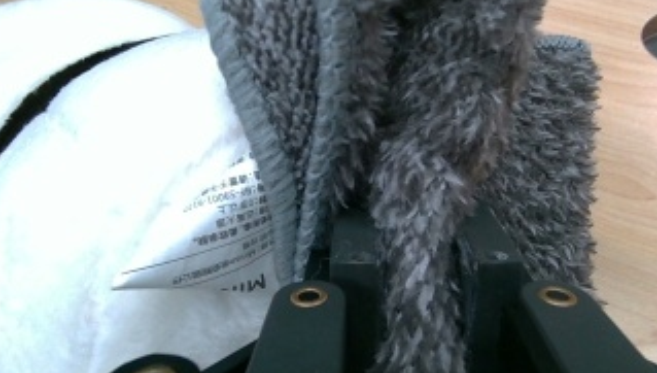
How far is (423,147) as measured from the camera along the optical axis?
0.283 ft

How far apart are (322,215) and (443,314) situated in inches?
1.21

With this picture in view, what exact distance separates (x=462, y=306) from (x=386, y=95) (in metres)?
0.04

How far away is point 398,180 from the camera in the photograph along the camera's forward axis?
8.5cm

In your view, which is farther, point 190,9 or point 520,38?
point 190,9

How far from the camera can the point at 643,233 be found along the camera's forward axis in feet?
0.57

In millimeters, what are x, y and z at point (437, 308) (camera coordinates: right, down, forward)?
(19, 21, 75)

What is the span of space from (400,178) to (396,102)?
0.054 feet

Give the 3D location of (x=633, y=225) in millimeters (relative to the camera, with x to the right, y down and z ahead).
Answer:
(130, 17, 178)

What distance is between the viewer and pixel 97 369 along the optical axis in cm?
9.5

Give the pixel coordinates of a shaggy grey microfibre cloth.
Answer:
(429,85)

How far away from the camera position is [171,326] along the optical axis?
97 millimetres

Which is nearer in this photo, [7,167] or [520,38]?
[520,38]

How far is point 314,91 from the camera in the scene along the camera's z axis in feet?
0.29

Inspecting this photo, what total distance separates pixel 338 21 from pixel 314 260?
46 mm

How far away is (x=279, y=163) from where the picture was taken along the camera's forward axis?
0.09 m

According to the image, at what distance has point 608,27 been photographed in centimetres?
24.1

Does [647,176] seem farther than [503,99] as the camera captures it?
Yes
